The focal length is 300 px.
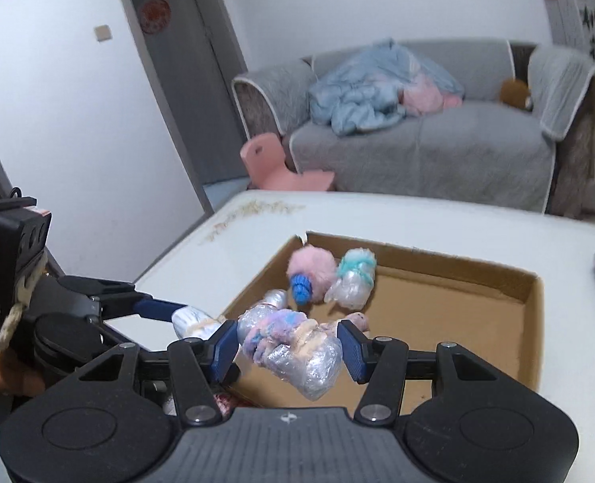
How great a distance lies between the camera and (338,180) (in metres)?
1.29

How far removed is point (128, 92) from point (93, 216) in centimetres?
63.3

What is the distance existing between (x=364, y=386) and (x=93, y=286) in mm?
257

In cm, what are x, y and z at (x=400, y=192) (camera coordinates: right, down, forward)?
(42.8, -20.6, 117.0)

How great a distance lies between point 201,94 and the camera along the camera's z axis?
1.94 m

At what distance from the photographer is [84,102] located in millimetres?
964

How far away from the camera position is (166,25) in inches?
63.28

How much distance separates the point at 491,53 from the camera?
102.5cm

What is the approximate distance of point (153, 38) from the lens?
1.68 m

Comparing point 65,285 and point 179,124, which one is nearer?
point 65,285

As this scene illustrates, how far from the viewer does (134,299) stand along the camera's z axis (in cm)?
22.2

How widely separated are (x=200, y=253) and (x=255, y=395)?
0.34m

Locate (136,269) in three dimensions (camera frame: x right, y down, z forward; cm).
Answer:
(-80.2, 13.4, 131.1)

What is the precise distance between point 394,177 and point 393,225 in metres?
0.77

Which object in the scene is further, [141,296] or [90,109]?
[90,109]

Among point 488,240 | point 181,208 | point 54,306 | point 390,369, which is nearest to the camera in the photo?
point 390,369

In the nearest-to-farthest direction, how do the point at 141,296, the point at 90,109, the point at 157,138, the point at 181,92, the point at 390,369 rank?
the point at 390,369
the point at 141,296
the point at 90,109
the point at 157,138
the point at 181,92

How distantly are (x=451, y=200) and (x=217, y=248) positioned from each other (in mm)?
951

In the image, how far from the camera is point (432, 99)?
1.16 m

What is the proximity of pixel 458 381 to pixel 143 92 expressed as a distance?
1.62 m

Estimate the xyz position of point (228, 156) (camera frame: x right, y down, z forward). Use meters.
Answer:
(-0.543, -0.684, 2.254)

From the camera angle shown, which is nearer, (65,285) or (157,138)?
(65,285)

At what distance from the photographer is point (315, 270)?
1.124 ft
